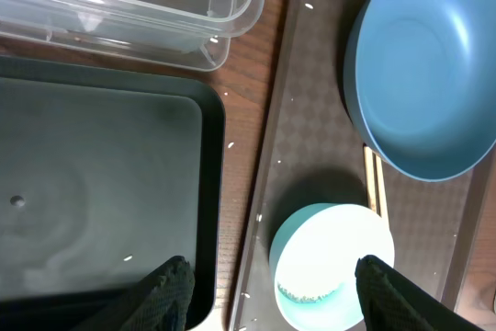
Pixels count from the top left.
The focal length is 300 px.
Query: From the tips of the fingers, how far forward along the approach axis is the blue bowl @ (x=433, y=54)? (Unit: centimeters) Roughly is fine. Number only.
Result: 27
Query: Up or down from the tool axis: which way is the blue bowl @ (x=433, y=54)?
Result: up
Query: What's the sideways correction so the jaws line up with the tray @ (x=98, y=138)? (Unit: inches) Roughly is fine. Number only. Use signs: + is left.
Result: +5
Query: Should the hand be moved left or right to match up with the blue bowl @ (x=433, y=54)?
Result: right
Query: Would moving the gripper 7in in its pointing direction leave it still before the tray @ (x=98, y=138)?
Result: No
